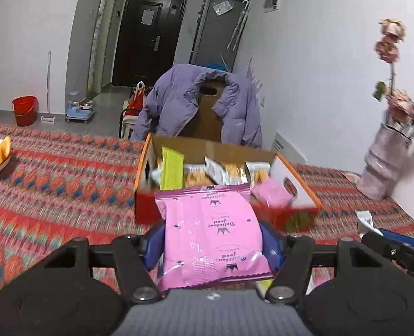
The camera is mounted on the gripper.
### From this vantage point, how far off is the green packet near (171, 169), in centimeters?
Its depth is about 45.0 cm.

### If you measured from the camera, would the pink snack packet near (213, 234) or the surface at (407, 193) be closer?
The pink snack packet near (213, 234) is closer.

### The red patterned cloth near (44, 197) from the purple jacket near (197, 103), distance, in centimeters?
It comes to 96.5 cm.

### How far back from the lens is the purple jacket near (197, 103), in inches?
The camera is 47.1 in from the purple jacket near (197, 103).

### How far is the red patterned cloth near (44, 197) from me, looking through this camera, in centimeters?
35.0 cm from the camera.

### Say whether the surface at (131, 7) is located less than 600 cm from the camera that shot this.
Yes

